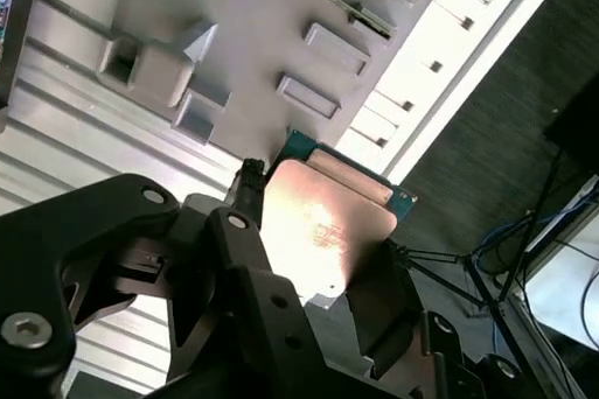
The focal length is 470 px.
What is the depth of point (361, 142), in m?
0.439
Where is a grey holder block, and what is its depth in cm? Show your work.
Position in the image: (333, 47)
Edge pixels: (307, 32), (364, 69)
Size in the image = sqrt((364 - 307)^2 + (69 - 32)^2) = 68 px
Actual size: about 5.6 cm
Depth = focal length * actual size / size in the image = 470 * 5.6 / 68 = 38.7 cm
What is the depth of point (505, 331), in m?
1.109
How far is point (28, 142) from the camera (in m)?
0.443
